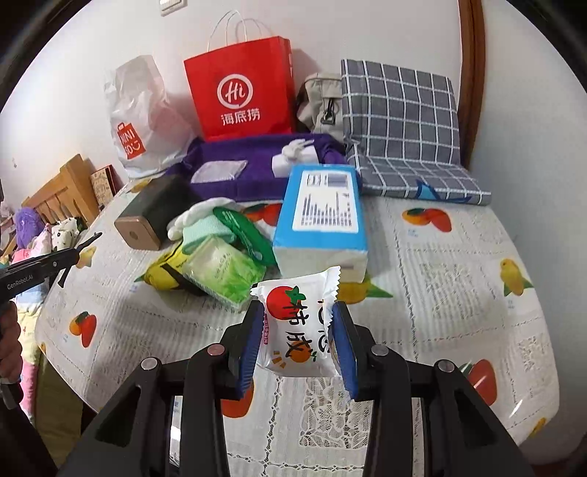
Q: Out of the white snack packet at (294, 330) and the grey bag at (323, 102), which is closer in?
A: the white snack packet
Q: Looking at this photo, what's the depth of the spot at pixel (421, 153)? A rough figure will do.
A: about 391mm
Q: Verify: the spot at pixel (294, 113) has smaller depth from the camera than the checked cushion at (400, 117). (Y/N)
A: N
Q: Give me the range from the camera to the spot at pixel (279, 149). A rough figure will do.
A: about 477mm
Q: Which one's further back, the spot at pixel (173, 359) or the spot at pixel (352, 86)?
A: the spot at pixel (352, 86)
Q: Please report the distance between the lens and the spot at pixel (156, 215). A rough figure will do.
A: about 285mm
Q: What's the camera depth reading for the spot at pixel (413, 165)? A rough figure will do.
A: about 384mm
